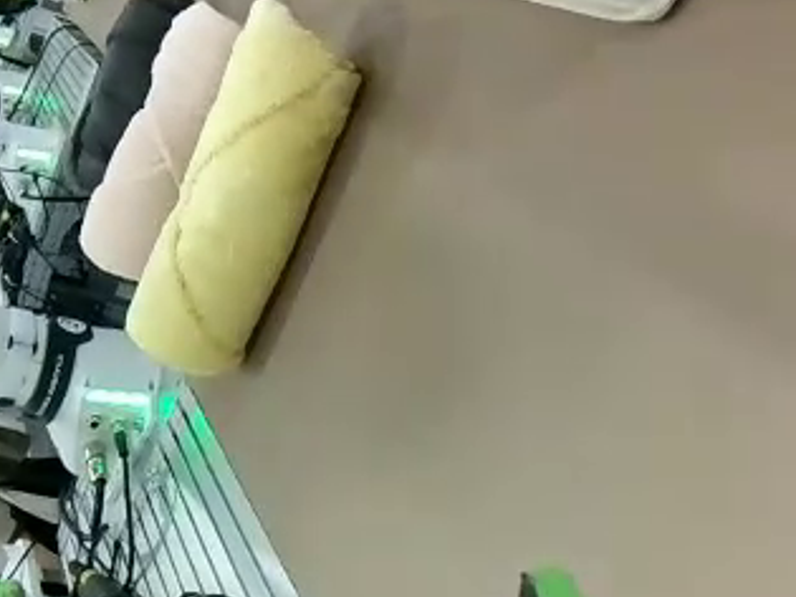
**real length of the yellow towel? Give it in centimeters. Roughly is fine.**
22 cm

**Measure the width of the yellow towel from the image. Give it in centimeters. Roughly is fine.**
8 cm

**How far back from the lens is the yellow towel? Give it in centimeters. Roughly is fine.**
50 cm

